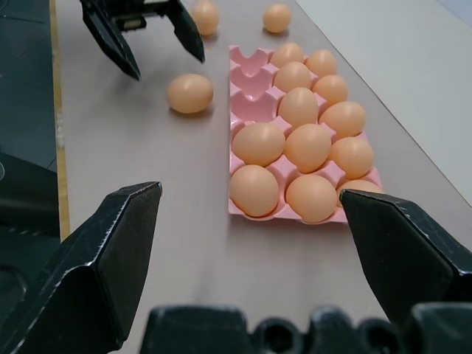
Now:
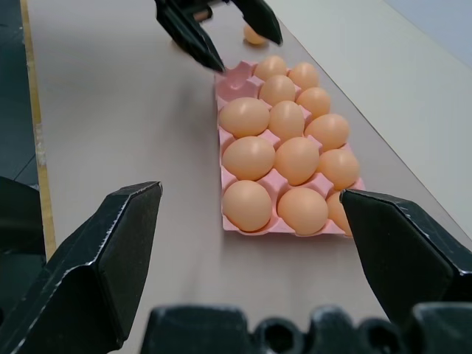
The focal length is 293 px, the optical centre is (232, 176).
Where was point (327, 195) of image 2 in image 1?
[337, 183]
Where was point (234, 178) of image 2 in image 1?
[241, 162]
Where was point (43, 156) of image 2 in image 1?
[62, 139]
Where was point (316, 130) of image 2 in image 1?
[331, 118]
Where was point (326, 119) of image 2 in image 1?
[341, 106]
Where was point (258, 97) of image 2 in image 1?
[272, 85]
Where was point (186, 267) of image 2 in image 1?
[192, 249]
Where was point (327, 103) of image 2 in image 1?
[344, 91]
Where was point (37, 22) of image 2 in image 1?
[63, 14]
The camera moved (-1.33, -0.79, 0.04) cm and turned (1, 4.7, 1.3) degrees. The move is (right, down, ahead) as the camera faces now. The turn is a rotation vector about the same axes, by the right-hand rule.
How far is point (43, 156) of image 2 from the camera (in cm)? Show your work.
Match in image 1: (62, 139)
Lens distortion: small
Corrected for the turn = (62, 139) rotated by (-1, -4.7, -1.3) degrees = (28, 147)
Disparity in x = 28 − 43 = -15 px
Pixels from centre = 28 − 232 = -204 px
Depth = (focal length × move right − pixels from centre × move ahead) / disparity = (293 × (-1.33) − (-204) × 0.04) / (-15) = (-389.69 − (-8.16)) / (-15) = -381.53 / (-15) = 25.4 cm
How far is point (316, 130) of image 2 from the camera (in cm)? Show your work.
Match in image 1: (331, 118)
Lens distortion: small
Corrected for the turn = (331, 118) rotated by (-1, -4.7, -1.3) degrees = (303, 123)
Disparity in x = 303 − 316 = -13 px
Pixels from centre = 303 − 232 = 71 px
Depth = (focal length × move right − pixels from centre × move ahead) / disparity = (293 × (-1.33) − 71 × 0.04) / (-13) = (-389.69 − 2.84) / (-13) = -392.53 / (-13) = 30.2 cm
